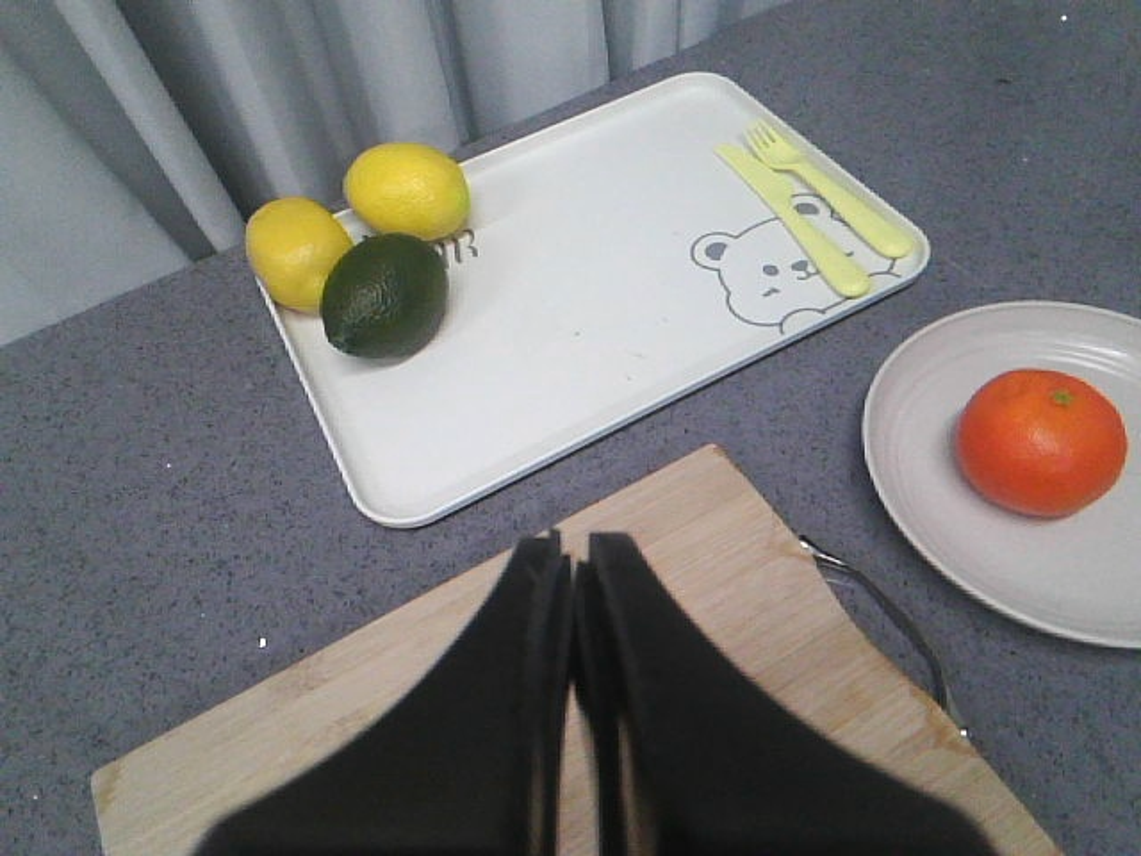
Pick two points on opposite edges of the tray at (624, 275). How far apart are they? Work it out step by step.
Physical size ~ 37.4 cm
Opposite edges: (315, 408), (822, 155)
Size in pixels = sqrt((822 - 315)**2 + (408 - 155)**2) = 567 px
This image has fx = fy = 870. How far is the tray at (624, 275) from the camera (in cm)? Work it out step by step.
Depth = focal length * physical size / size in pixels = 870 * 37.4 / 567 = 57.4 cm
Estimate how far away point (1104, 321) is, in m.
0.47
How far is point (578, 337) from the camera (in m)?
0.53
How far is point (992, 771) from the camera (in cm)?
34.9
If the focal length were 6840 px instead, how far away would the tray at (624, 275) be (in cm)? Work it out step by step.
Depth = focal length * physical size / size in pixels = 6840 * 37.4 / 567 = 451.2 cm
